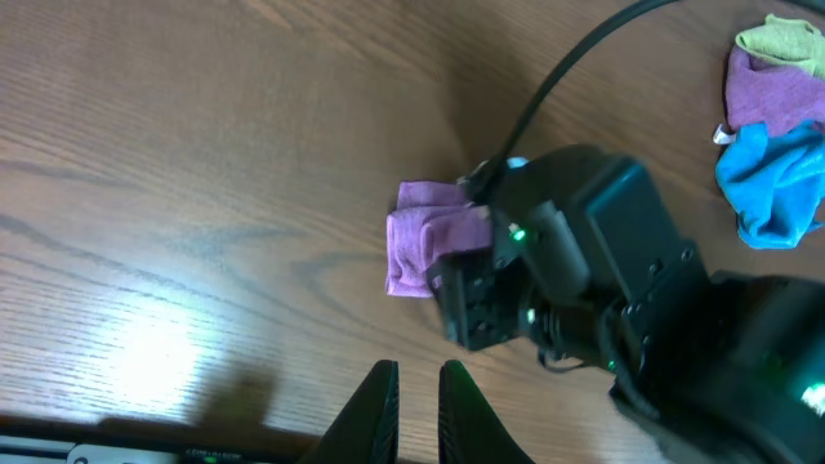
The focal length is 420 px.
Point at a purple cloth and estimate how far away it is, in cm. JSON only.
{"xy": [775, 96], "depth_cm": 53.0}
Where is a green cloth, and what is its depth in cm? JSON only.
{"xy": [786, 43], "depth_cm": 54.9}
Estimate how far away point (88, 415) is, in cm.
34.5
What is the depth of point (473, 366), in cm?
45.6
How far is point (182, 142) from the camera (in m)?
0.365
